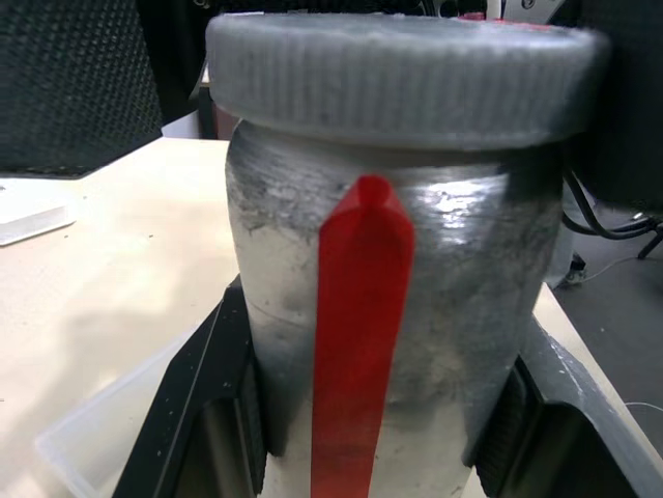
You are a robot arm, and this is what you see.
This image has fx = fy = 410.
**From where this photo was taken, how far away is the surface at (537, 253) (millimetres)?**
57 mm

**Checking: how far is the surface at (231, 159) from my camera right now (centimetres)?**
6.2 cm

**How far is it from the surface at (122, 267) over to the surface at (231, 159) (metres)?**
0.330 m

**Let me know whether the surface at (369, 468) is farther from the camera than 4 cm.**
Yes

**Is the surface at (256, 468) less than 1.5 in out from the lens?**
No

